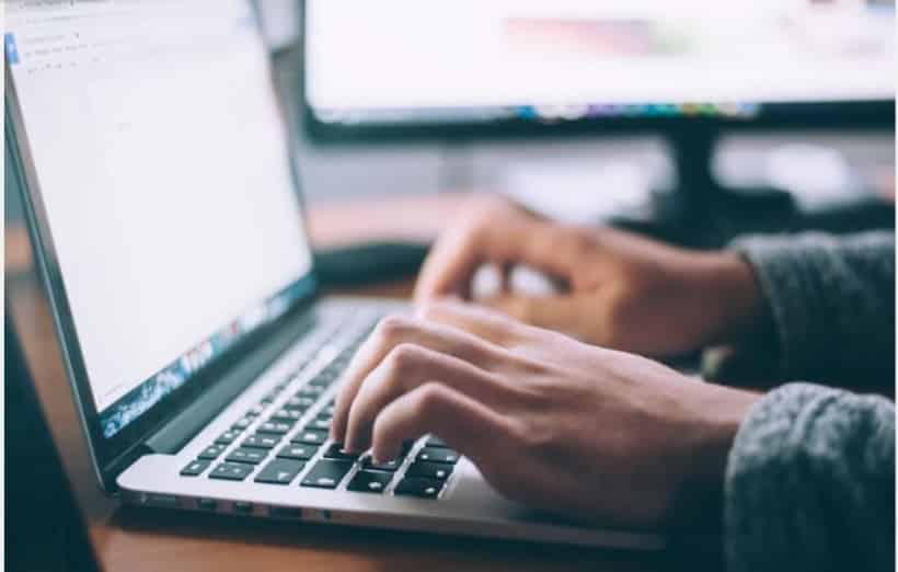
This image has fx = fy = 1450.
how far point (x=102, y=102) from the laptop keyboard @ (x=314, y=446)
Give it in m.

It's about 0.174 meters.

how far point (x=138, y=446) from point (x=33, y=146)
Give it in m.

It's about 0.129 meters.

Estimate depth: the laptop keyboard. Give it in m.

Approximately 0.593 meters.

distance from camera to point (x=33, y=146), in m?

Point (x=33, y=146) sits about 0.570 meters away.

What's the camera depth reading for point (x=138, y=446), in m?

Close to 0.595 meters.

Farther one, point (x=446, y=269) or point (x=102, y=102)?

Point (x=446, y=269).

